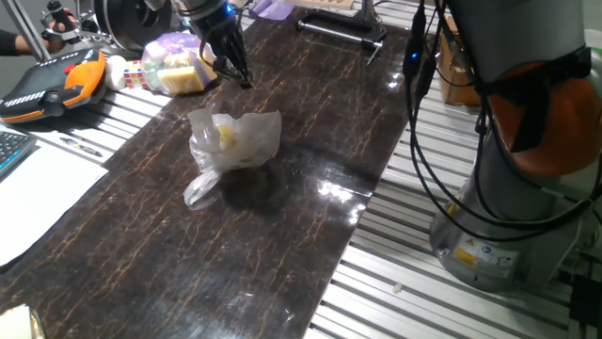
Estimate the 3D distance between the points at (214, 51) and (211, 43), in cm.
1.5
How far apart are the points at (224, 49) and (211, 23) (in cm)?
5.4
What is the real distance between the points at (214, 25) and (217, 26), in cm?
0.5
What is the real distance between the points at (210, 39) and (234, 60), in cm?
6.7
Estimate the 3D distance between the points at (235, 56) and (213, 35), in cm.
6.3
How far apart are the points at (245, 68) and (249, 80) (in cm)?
3.0
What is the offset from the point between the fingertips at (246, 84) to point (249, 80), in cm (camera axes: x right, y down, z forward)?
0.6, -0.7, -0.1
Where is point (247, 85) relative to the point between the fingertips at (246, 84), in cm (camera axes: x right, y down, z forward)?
0.4, 0.5, -1.5
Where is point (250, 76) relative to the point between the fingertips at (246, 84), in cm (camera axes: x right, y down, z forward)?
0.8, -1.3, -0.8
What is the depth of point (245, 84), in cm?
82.0
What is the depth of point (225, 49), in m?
0.75
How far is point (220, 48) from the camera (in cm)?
73.5
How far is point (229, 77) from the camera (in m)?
0.79
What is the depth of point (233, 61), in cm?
77.8
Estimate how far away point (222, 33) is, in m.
0.72
